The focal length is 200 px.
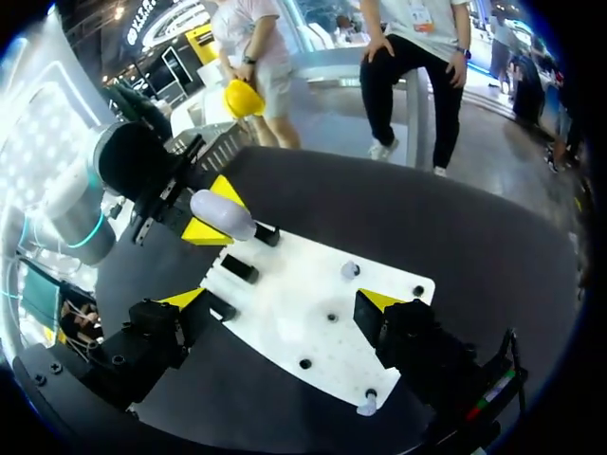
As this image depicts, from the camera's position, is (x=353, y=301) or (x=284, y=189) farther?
(x=284, y=189)

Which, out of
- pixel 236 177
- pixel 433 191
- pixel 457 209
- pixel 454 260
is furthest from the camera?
pixel 236 177

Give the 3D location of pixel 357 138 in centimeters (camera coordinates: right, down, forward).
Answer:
(51.0, -64.8, 140.9)

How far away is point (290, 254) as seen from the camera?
0.864ft

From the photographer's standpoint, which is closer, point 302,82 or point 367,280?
point 367,280

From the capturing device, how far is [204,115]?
1.333 metres

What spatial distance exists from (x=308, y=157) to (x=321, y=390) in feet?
1.229

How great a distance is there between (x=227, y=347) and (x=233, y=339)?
16mm

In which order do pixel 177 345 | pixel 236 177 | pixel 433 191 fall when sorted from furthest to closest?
1. pixel 236 177
2. pixel 433 191
3. pixel 177 345

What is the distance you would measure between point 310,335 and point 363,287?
3.12 inches

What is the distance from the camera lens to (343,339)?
18.1 centimetres

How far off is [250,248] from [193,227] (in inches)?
5.61

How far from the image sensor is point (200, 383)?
0.636ft

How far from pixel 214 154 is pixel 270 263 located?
0.298m

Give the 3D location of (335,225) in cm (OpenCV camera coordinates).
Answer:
(6.0, 0.4, 27.2)

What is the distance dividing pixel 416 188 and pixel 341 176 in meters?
0.124

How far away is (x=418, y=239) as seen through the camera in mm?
216

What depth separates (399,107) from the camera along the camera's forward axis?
1.593 m

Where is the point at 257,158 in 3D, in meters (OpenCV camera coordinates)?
(-0.076, -0.143, 0.433)

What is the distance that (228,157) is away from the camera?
45.9cm

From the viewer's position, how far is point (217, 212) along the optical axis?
0.138 metres

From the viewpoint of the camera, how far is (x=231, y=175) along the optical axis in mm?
428
